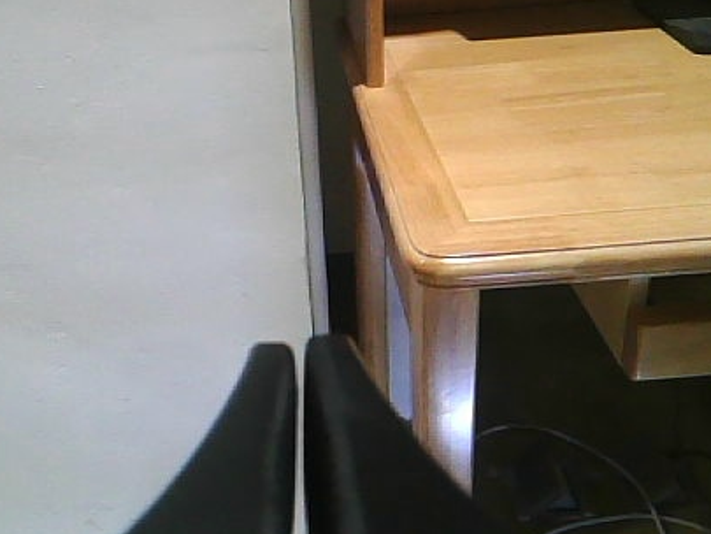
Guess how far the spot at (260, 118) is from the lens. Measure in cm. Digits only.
78.4
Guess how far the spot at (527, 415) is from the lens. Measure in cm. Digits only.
150.7
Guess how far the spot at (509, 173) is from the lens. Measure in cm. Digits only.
63.3
